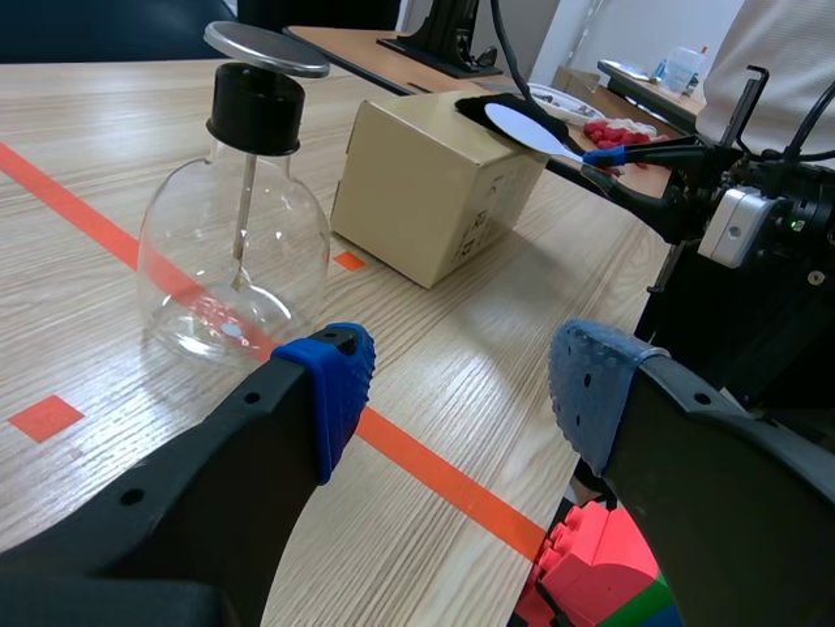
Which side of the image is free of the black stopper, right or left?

Right

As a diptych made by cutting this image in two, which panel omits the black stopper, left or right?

Right

